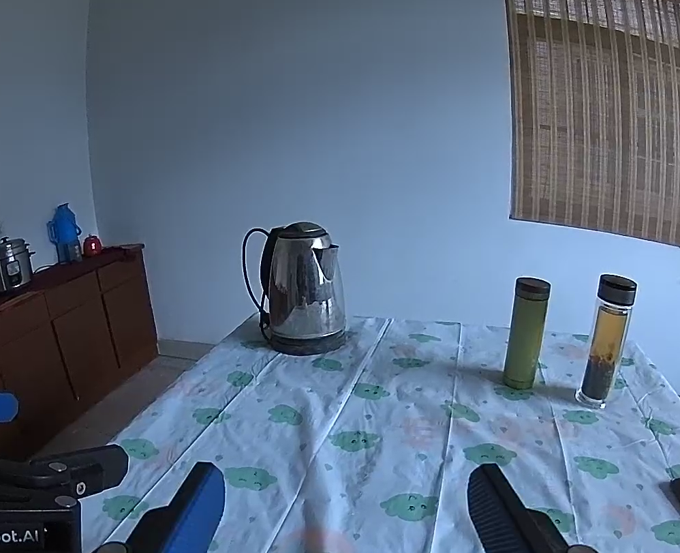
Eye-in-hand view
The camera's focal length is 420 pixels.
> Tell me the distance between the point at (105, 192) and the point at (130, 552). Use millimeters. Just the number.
2969
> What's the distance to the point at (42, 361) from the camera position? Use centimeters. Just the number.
173.5
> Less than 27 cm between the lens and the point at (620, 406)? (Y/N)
N
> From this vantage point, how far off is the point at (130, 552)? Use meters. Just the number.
0.075
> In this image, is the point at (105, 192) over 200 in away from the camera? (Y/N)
N
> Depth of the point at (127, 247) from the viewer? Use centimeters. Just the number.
244.3
